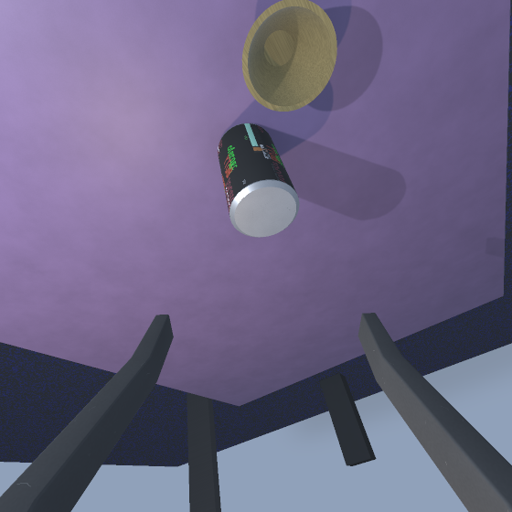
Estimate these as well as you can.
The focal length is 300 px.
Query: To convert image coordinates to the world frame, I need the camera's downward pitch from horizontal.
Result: 42 degrees.
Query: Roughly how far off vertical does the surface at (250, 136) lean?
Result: 0 degrees.
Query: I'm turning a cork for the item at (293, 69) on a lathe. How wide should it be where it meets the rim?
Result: 7 cm.
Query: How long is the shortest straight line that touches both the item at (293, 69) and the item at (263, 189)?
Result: 3 cm.
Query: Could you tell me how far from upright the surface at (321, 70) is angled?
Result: 23 degrees.
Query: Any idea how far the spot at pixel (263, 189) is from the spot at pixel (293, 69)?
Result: 13 cm.
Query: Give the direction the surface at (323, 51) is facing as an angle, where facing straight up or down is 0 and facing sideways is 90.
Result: 65 degrees.
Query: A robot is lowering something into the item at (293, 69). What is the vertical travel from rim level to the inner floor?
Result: 4 cm.
